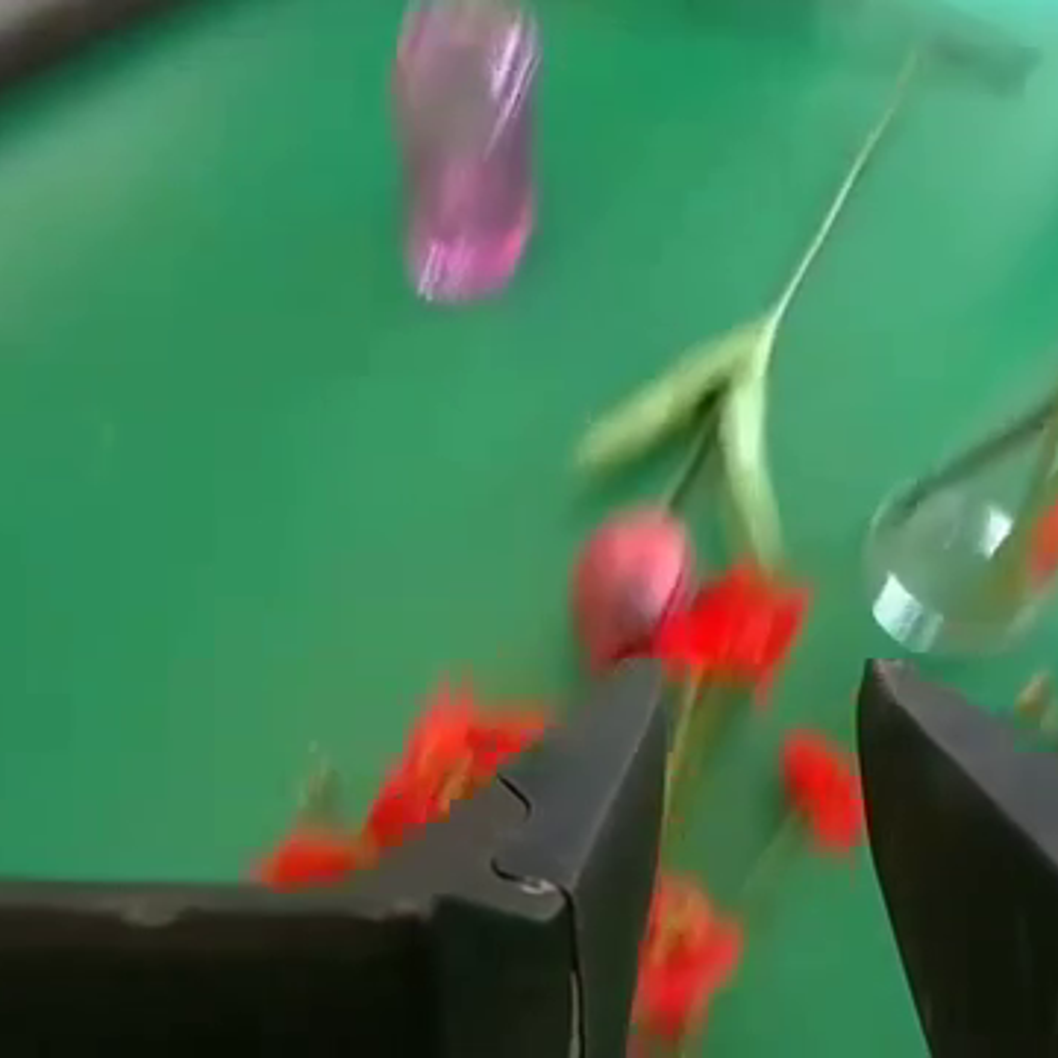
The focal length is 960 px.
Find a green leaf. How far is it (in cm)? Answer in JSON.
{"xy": [653, 412], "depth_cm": 32.4}
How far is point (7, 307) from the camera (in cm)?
32.3
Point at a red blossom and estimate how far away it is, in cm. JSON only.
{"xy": [818, 768], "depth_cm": 26.7}
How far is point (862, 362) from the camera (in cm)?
35.6
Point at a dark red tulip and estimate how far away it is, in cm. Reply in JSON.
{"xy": [633, 574], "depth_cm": 27.4}
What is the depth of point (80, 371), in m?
0.315
